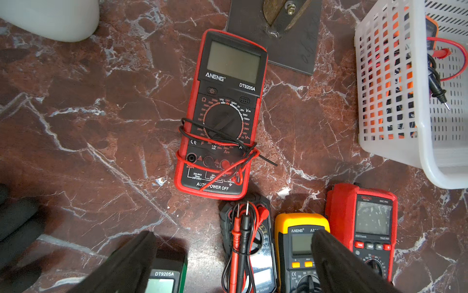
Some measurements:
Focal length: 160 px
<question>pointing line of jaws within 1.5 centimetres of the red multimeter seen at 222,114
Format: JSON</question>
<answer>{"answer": false}</answer>
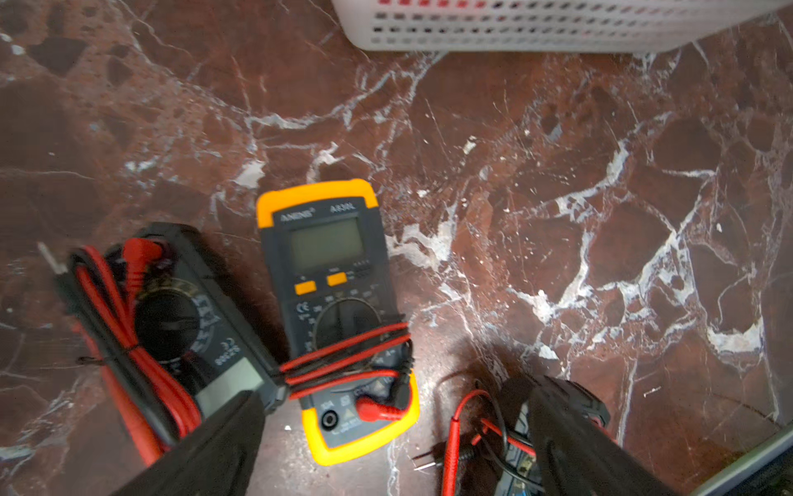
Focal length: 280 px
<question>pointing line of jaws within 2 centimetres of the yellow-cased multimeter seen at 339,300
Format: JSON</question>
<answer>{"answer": false}</answer>
